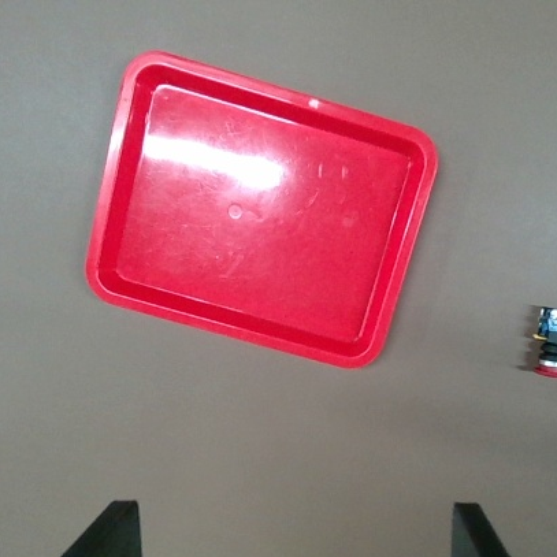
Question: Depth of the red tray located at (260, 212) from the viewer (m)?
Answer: 0.59 m

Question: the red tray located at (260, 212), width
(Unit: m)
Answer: 0.33 m

